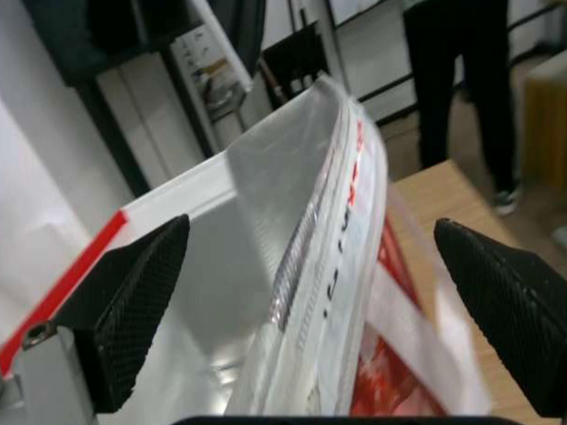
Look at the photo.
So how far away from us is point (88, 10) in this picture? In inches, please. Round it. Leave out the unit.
28

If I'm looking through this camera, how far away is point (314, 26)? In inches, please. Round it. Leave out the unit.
91

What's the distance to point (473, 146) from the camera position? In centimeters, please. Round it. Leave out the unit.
196

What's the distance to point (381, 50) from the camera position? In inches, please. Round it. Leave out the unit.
98

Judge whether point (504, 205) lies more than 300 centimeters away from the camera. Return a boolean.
False

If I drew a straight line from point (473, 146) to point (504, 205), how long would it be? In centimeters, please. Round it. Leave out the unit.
56

